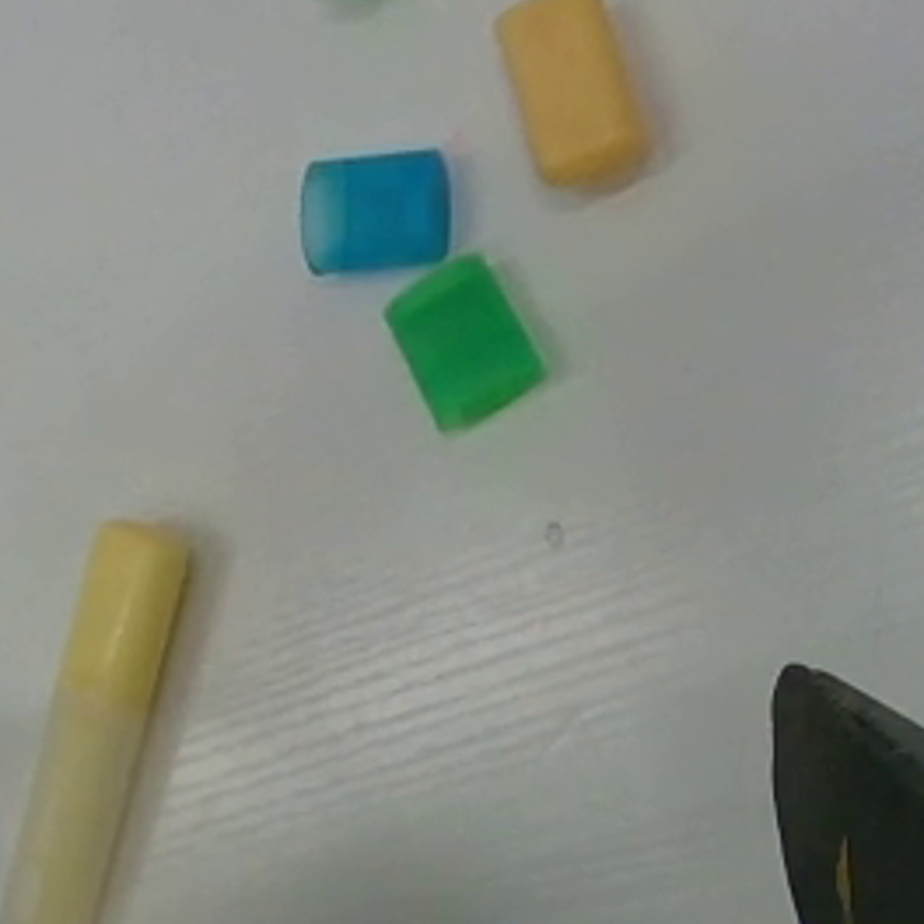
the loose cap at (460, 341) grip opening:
1.1 inches
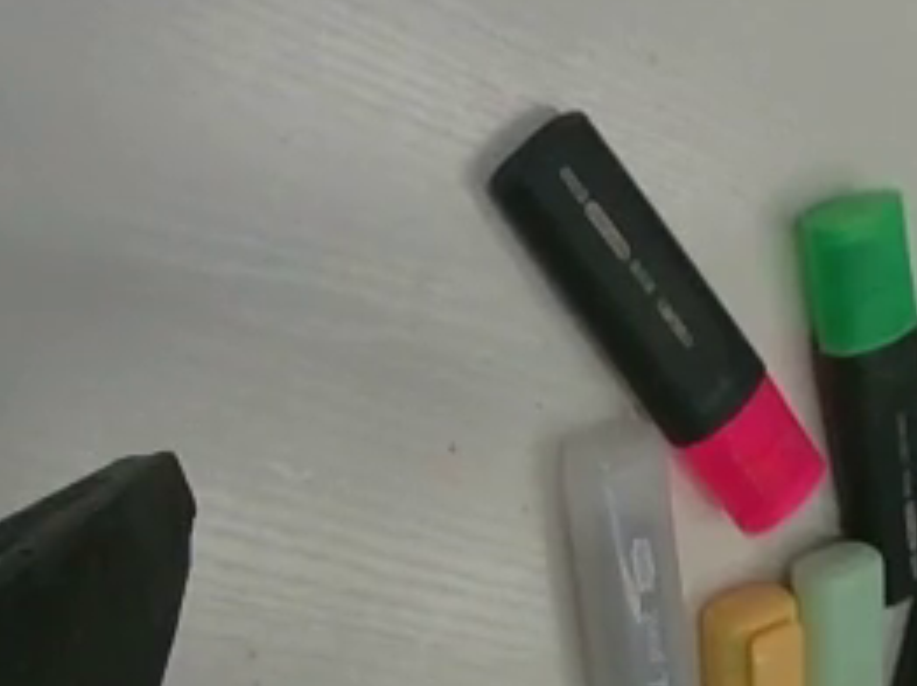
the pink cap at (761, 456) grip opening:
1.0 inches
